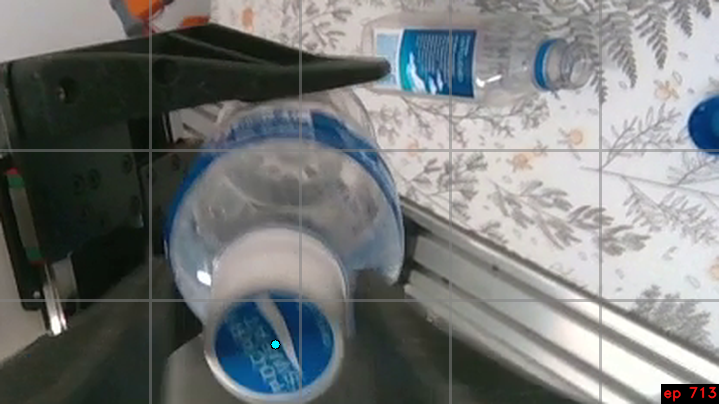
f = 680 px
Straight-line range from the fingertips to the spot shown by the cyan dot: 19 millimetres.
